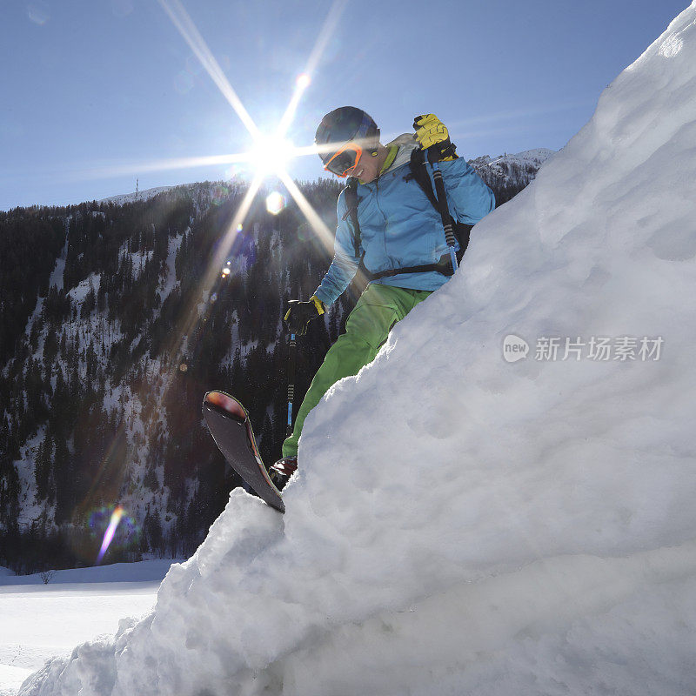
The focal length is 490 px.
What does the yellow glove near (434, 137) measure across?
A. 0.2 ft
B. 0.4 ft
B. 0.4 ft
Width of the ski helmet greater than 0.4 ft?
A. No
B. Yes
B. Yes
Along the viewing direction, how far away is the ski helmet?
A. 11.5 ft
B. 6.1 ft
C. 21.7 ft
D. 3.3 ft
B. 6.1 ft
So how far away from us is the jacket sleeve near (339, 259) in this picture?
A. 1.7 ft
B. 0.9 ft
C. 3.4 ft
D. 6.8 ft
D. 6.8 ft
